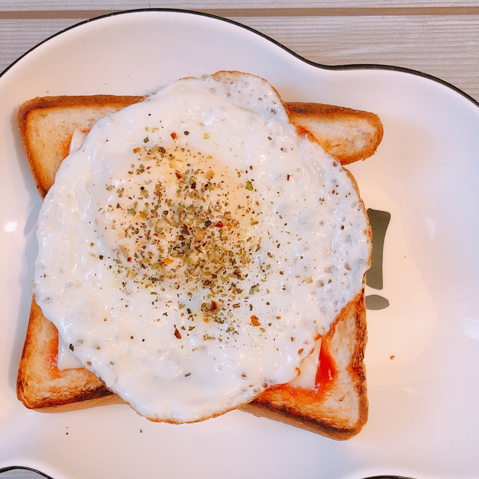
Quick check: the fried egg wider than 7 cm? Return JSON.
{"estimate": true}
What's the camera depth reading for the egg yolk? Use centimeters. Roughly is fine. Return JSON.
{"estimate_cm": 19}
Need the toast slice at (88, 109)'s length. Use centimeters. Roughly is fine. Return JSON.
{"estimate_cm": 13}
